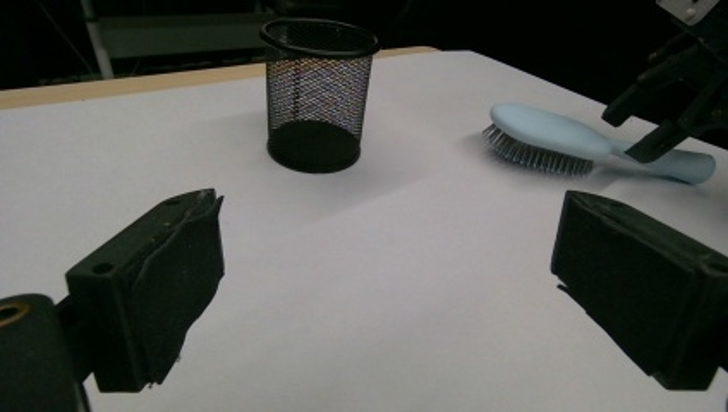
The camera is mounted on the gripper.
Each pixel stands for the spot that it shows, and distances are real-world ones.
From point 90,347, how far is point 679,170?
Roughly 481 mm
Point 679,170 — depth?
Roughly 372 mm
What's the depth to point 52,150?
Roughly 287 mm
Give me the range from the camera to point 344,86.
Roughly 269 mm
